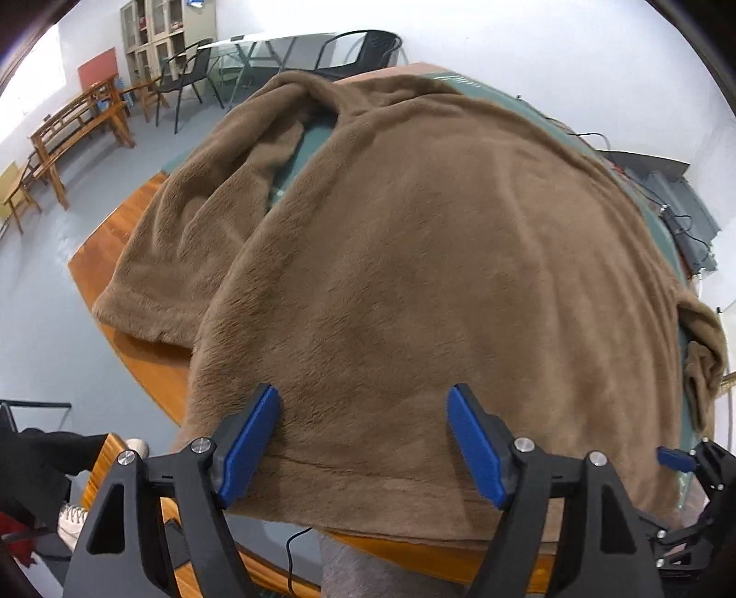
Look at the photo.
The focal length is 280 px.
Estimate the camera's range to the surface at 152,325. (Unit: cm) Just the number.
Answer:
13.7
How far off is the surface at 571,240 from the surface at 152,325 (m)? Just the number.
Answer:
0.333
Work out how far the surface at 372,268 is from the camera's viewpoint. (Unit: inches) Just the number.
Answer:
6.1
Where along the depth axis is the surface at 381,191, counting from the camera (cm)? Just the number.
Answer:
18.8
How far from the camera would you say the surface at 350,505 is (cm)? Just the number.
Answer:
10.2
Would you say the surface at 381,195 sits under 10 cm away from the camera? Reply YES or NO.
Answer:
NO.
